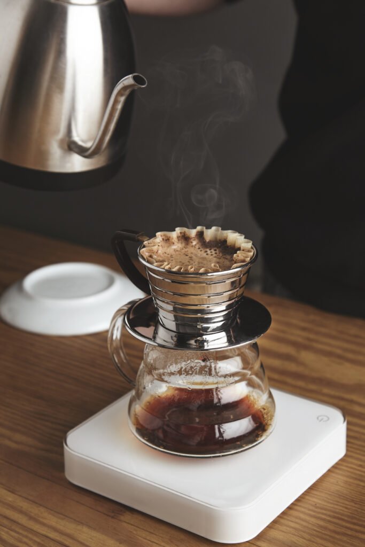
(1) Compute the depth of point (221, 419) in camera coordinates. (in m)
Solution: Approx. 0.768m
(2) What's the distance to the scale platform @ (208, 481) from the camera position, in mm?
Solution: Approx. 758mm
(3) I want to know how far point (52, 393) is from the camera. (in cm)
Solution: Approx. 94.1cm
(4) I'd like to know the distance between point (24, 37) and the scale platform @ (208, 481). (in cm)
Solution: Approx. 42.2cm
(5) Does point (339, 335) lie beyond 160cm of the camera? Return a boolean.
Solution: False
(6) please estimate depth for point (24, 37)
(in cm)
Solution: Approx. 92.3cm
